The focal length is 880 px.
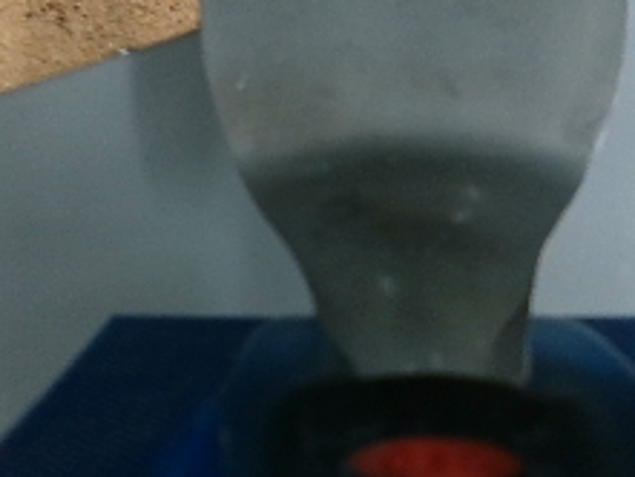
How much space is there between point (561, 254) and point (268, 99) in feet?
0.158

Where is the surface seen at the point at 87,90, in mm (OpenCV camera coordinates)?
(-31, -20, 118)

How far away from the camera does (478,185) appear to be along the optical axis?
0.296 feet

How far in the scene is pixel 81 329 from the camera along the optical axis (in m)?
0.110

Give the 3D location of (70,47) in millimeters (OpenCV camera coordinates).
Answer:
(-108, -84, 388)

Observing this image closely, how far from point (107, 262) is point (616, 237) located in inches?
2.65

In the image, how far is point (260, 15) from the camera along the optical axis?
0.093m

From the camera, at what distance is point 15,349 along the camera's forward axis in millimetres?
110

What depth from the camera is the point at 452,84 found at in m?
0.090

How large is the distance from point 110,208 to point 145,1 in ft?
0.988

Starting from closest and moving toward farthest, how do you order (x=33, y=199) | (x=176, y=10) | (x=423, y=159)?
(x=423, y=159) → (x=33, y=199) → (x=176, y=10)

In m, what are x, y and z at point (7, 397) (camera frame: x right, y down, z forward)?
(-0.038, 0.019, 0.108)

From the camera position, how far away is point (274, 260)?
0.372 ft

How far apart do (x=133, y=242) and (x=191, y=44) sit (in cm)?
2.9

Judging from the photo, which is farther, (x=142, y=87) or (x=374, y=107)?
(x=142, y=87)

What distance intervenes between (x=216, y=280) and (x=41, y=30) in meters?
0.313

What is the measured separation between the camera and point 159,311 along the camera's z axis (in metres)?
0.111

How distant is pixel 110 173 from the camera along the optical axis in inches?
4.54

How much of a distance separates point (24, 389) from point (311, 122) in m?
0.050

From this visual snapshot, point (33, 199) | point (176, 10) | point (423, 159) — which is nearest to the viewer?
point (423, 159)

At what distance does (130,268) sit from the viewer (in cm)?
11.2

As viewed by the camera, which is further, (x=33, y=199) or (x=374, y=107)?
(x=33, y=199)
